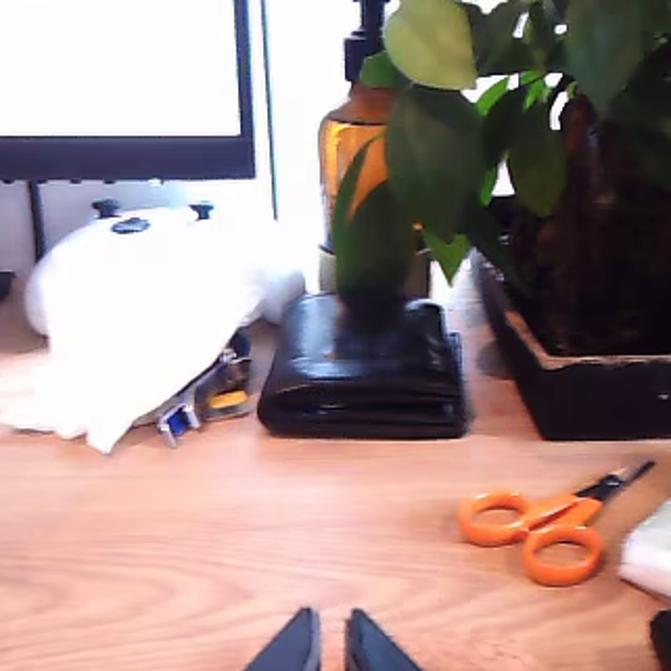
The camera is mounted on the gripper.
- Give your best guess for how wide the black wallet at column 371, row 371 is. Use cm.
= 8.9
